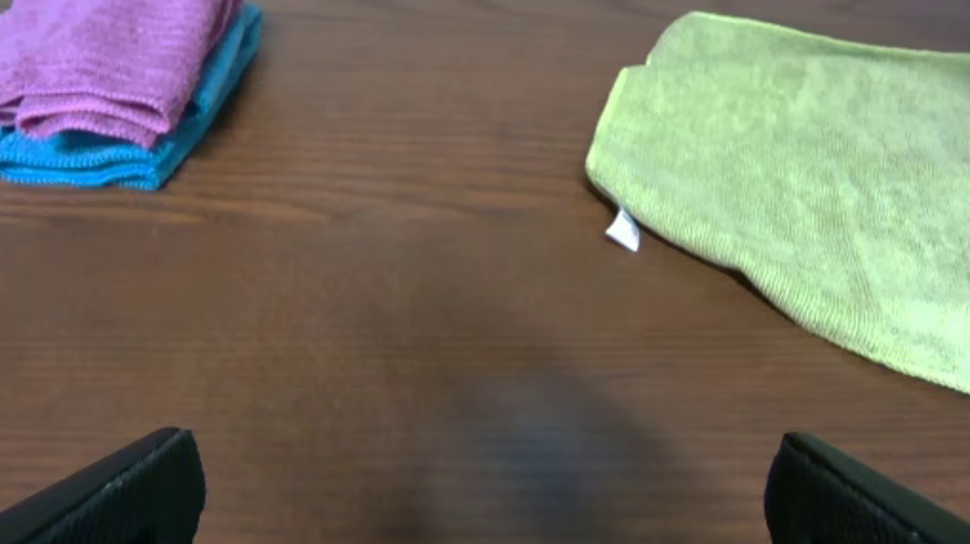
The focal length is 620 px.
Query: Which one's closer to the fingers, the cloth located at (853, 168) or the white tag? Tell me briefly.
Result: That's the white tag.
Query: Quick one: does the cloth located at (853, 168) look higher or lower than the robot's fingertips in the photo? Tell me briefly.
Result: The cloth located at (853, 168) is higher in the photo.
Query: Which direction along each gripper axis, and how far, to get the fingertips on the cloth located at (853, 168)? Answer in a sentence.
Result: Go 8.8 inches to the right, 1.9 inches down and 11.0 inches forward.
